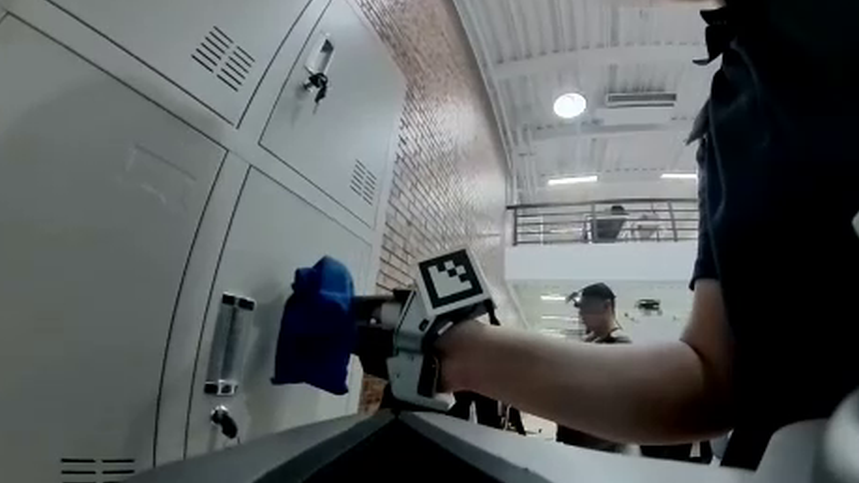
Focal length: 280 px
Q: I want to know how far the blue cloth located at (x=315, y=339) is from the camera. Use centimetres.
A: 30.2cm from the camera.
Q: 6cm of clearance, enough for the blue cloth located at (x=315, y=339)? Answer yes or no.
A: No
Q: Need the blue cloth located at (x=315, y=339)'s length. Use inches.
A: Estimated 5.7in.
